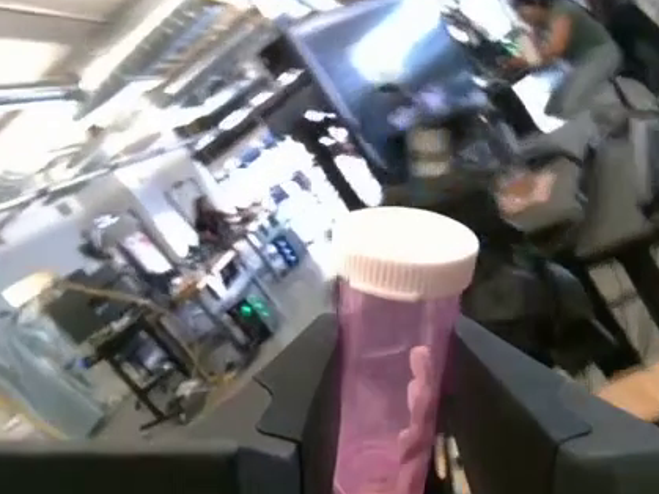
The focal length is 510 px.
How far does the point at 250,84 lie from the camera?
5138 mm

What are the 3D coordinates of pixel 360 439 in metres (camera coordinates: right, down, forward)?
(0.006, 0.038, 0.100)

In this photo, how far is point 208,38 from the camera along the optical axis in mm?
4703

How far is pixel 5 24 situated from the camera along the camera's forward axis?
354.9cm

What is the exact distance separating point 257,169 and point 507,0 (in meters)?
2.758

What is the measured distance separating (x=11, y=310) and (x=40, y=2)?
2698 mm

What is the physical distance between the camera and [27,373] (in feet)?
15.345

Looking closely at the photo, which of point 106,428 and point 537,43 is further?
point 106,428

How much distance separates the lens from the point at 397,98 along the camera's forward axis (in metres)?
1.093

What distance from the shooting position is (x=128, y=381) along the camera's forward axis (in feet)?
14.852

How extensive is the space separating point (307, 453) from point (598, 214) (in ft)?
3.430

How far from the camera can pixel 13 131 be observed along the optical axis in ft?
14.708

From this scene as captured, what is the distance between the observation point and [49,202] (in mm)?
4841

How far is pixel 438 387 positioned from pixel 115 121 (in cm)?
538.5

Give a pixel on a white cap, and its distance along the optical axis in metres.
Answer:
[406,254], 0.085 metres

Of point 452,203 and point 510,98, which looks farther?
point 510,98

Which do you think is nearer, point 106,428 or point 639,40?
point 639,40

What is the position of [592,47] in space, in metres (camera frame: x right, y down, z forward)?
(1.748, -1.323, 3.341)
